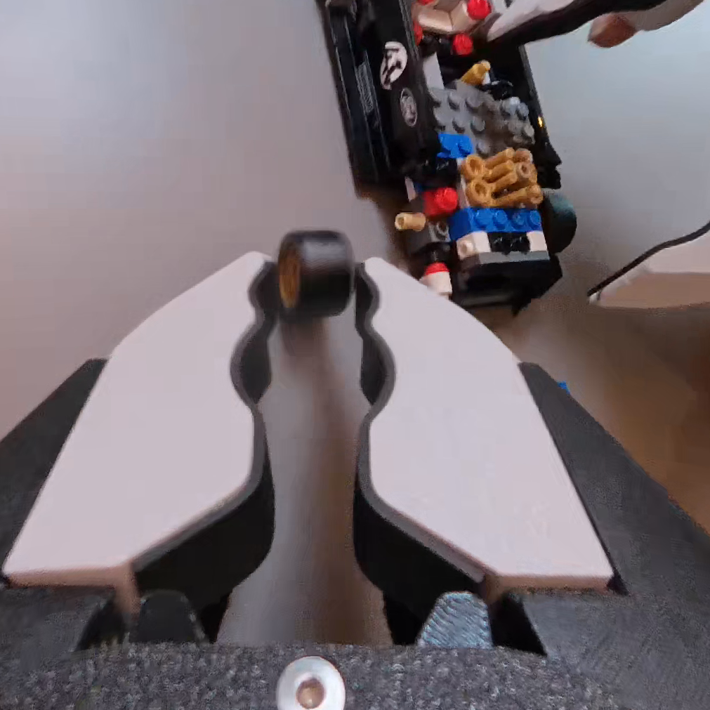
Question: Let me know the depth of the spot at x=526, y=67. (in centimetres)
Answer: 19.6 cm

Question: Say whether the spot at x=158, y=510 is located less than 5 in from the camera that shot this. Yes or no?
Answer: yes

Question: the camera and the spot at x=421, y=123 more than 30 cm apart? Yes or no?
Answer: no

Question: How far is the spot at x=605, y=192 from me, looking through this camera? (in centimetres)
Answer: 25.9 cm

